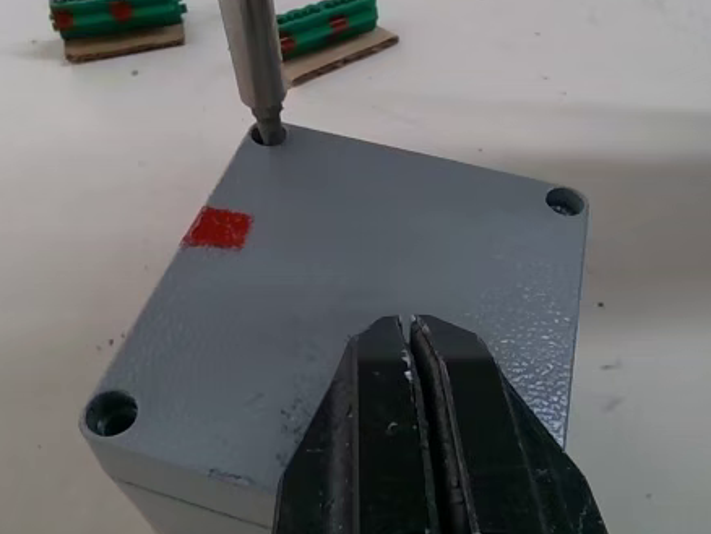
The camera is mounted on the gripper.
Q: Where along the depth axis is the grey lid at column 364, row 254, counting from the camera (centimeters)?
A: 11.8 cm
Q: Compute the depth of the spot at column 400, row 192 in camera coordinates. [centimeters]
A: 12.9 cm
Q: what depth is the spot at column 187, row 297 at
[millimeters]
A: 109 mm
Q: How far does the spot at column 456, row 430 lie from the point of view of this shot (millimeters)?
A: 68 mm
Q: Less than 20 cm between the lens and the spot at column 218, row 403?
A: yep
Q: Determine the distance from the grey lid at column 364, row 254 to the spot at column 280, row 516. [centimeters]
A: 6.1 cm
